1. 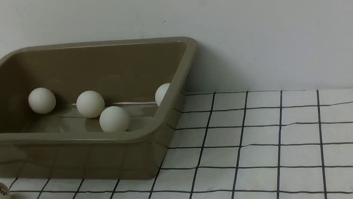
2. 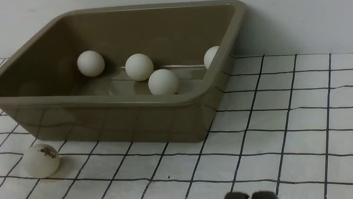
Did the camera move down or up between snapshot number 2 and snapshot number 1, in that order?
up

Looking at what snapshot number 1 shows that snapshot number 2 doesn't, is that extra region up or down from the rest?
up

